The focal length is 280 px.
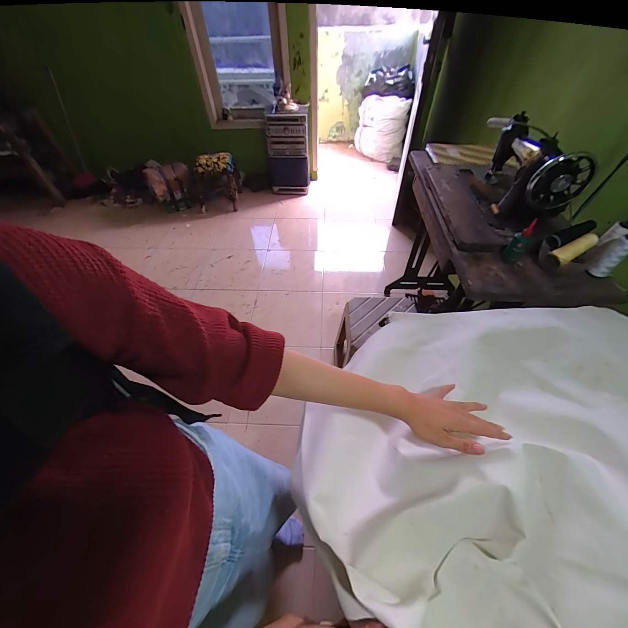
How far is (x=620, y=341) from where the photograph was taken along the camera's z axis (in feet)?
1.842

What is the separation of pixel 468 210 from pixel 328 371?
30.33 inches

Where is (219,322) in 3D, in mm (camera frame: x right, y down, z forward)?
(-96, 9, 282)

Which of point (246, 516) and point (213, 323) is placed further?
point (246, 516)

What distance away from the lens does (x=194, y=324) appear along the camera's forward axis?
24.6 centimetres

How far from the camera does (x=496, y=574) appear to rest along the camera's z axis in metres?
0.353

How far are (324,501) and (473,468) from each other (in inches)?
8.03

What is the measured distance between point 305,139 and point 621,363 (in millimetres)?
2182

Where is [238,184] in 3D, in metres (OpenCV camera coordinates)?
(-0.645, -1.105, 2.364)

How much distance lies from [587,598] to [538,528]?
7.1 centimetres

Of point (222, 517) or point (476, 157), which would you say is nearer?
point (222, 517)

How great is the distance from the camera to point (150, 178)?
6.787ft

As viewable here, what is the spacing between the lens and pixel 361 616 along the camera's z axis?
303 mm

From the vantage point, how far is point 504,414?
49.3 centimetres

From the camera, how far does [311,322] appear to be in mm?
1558

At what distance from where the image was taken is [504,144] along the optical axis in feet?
2.798

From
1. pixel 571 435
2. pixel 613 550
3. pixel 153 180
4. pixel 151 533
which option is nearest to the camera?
pixel 151 533

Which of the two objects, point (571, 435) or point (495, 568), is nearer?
point (495, 568)

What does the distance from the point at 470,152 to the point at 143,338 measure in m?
1.339

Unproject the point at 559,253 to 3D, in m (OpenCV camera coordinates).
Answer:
(0.600, -0.147, 0.679)

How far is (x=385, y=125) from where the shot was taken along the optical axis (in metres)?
2.320

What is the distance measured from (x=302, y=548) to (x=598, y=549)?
862 mm

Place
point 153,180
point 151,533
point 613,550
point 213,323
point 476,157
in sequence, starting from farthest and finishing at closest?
point 153,180
point 476,157
point 613,550
point 213,323
point 151,533
